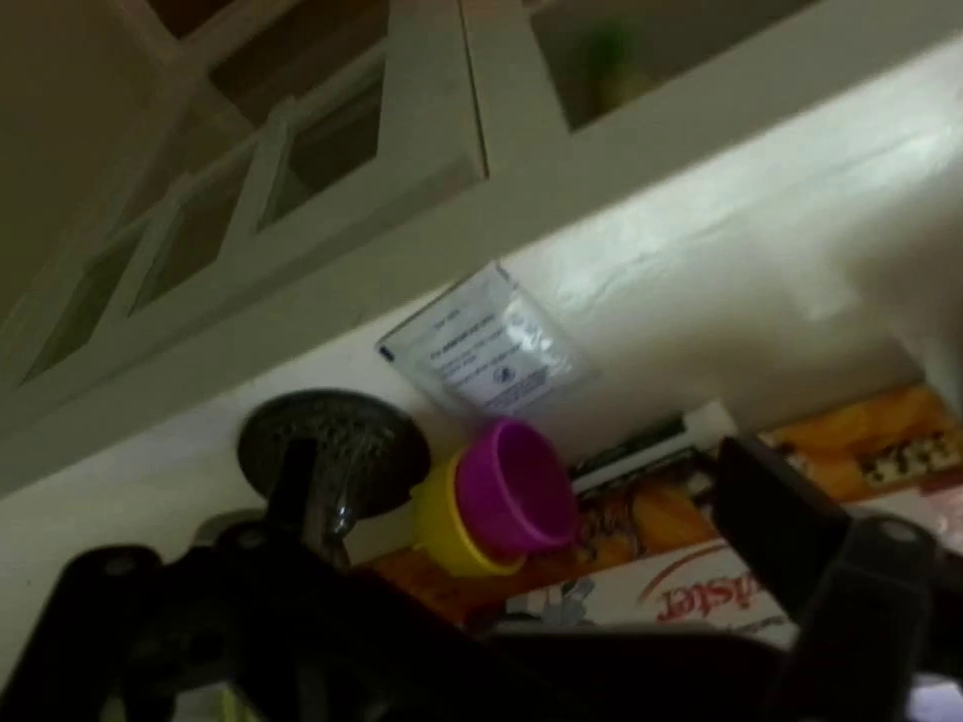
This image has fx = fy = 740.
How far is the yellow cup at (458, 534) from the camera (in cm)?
32.4
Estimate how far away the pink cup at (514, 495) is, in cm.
30.9
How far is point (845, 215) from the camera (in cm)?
26.3
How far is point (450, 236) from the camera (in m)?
0.311
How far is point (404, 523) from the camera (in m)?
0.397
